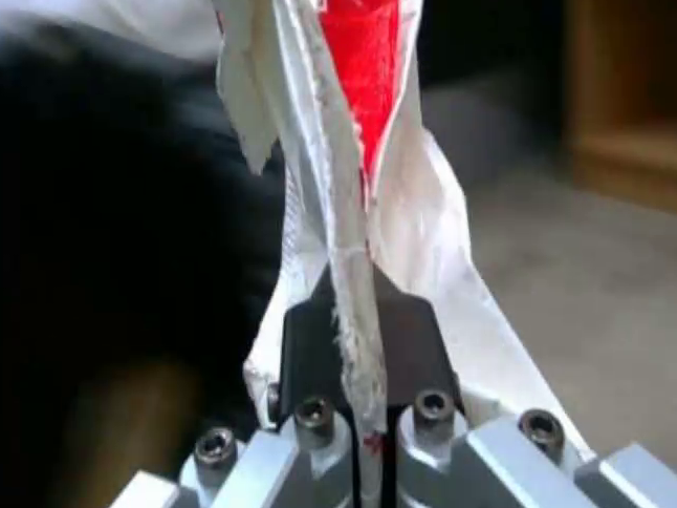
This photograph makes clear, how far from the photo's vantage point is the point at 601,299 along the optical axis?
2.184 feet

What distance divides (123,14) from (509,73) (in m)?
0.715

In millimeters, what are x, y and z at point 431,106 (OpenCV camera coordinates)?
(156, -187, 876)

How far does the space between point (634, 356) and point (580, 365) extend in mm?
58

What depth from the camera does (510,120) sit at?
1.024 meters

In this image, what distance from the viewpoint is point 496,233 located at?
33.63 inches

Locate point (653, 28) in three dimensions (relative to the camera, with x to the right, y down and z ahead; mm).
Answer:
(562, -302, 935)

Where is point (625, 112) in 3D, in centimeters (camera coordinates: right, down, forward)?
(51.3, -19.0, 94.2)

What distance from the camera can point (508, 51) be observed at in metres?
0.915

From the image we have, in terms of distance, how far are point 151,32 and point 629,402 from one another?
0.584m

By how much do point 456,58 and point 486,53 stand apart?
6.6 centimetres

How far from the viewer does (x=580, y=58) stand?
34.50 inches

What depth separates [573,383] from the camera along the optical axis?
0.555 meters

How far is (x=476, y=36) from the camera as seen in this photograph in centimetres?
87.0

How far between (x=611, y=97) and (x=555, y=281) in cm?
36.4

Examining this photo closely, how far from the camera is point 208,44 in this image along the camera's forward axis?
2.024ft

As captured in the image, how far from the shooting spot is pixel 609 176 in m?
0.888

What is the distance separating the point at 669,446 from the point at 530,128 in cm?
68.4
